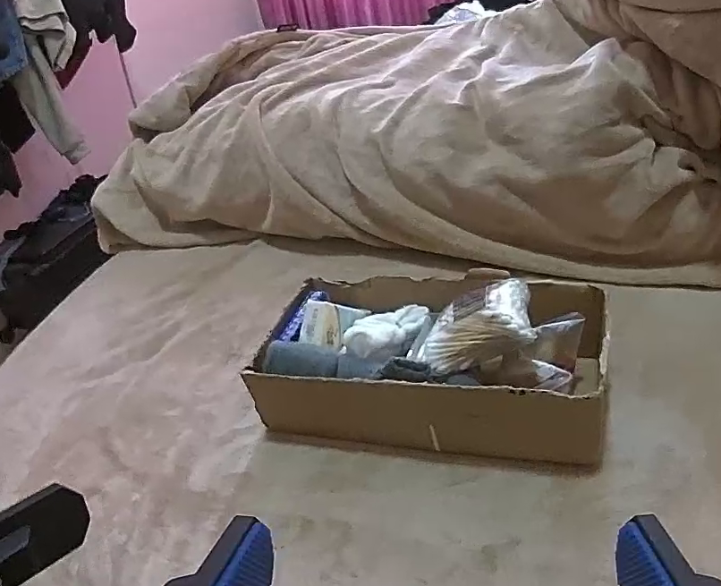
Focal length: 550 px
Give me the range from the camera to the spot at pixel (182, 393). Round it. 50 cm
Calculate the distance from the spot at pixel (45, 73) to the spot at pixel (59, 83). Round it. 9 cm
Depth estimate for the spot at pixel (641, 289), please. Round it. 49 cm
